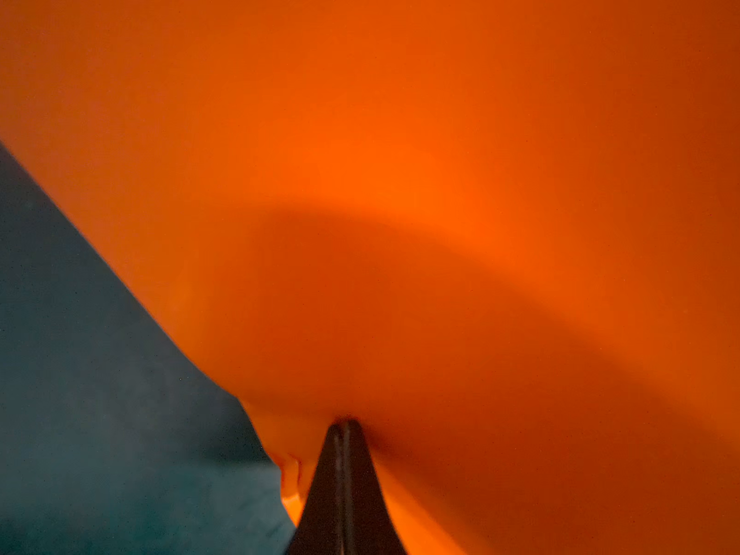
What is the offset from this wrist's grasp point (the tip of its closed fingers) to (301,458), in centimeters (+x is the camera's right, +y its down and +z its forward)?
(-1.2, 0.5, 0.3)

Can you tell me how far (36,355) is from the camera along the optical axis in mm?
86

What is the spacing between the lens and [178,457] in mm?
96

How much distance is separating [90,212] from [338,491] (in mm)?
94

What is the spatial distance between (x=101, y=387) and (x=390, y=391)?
0.09 m

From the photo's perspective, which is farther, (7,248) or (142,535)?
(142,535)

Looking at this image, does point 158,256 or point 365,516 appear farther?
point 158,256

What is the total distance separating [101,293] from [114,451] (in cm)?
4.8

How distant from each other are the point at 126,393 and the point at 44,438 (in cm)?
3.2

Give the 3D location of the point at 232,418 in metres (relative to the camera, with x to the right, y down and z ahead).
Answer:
(-0.043, 0.041, 0.095)

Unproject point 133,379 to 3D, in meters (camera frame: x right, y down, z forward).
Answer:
(-0.072, 0.029, 0.090)

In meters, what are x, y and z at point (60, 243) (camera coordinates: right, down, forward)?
(-0.088, -0.009, 0.080)

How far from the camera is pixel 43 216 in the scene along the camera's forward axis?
0.08 meters

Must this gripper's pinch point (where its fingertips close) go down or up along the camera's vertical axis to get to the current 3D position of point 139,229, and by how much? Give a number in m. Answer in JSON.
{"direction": "up", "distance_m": 0.061}

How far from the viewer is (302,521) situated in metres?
0.06

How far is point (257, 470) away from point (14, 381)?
0.08 m

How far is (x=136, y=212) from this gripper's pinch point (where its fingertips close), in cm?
8.7

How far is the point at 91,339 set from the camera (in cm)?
8.6

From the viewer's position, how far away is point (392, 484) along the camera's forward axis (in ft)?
0.32

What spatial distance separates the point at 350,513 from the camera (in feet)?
0.21

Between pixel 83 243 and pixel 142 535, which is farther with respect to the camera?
pixel 142 535

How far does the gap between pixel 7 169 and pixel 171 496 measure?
10.3cm

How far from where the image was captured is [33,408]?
8.9cm

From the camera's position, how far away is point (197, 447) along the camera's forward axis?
0.314 feet
